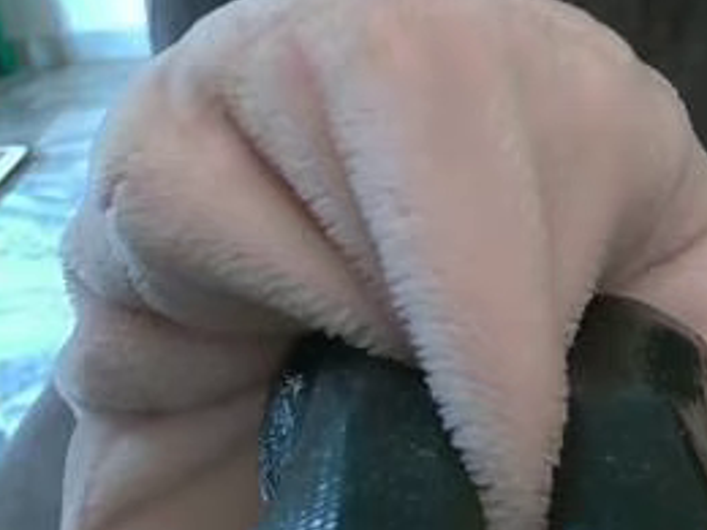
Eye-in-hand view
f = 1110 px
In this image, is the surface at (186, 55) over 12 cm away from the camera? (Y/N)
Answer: N.
